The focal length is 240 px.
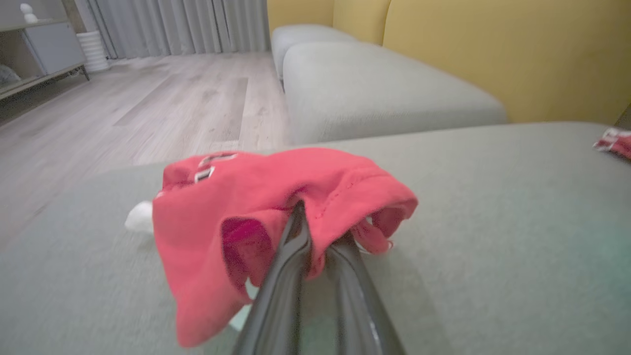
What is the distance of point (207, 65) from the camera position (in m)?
2.47

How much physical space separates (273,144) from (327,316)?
1.05 meters

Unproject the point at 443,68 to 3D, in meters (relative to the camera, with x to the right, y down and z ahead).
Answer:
(0.513, -0.484, 0.952)

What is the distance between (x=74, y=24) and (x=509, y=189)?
137.77 inches

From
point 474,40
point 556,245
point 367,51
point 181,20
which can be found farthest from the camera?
point 181,20

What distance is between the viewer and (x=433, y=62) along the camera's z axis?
100.9 cm

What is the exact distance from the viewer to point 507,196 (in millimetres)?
259

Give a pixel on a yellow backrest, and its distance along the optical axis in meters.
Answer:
(493,54), 0.730 meters

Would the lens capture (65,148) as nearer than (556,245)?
No

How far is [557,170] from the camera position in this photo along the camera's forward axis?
303mm

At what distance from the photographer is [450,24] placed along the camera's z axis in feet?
2.95

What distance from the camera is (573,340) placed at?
0.15 m

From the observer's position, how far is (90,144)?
115.1cm

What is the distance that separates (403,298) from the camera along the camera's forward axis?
0.18 m

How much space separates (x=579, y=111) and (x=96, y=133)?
6.505 ft

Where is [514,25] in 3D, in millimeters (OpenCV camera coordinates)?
(566, -467, 654)

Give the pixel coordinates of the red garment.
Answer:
[257, 207]

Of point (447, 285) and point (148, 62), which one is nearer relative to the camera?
point (447, 285)

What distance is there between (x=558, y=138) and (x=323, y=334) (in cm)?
50.2
